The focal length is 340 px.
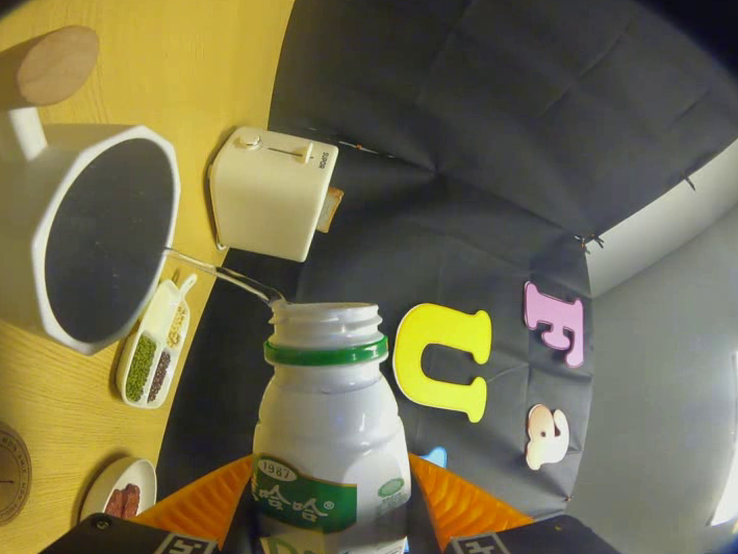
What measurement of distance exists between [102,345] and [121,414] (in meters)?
0.387

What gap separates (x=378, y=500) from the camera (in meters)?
0.083

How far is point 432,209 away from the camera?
1.203 metres

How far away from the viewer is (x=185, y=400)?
645 mm

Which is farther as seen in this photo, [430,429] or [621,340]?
[621,340]

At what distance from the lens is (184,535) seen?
0.053 meters

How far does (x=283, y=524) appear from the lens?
0.079 meters

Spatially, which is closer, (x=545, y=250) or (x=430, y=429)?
(x=430, y=429)

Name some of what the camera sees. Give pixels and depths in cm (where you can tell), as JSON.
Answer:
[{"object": "white cup", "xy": [48, 236]}, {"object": "thin clear stream", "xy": [225, 275]}, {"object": "grey wall", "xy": [683, 382]}, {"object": "white toaster", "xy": [272, 193], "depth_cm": 52.8}, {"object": "small white bottle", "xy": [329, 455], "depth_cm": 8.2}, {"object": "yellow wooden table", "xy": [162, 49]}]

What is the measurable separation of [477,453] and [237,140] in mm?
1070

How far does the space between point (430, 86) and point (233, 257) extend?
811mm

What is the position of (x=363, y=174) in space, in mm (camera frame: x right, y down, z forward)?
(-12, -409, 1136)

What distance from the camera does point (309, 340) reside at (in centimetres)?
9.1

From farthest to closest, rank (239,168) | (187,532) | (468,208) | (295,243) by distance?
(468,208) → (295,243) → (239,168) → (187,532)

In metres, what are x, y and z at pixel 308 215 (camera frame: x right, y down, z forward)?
(-0.102, -0.125, 0.579)

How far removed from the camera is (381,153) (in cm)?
113.3

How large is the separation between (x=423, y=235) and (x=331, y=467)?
1.106 metres

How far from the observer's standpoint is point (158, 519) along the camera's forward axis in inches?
2.44
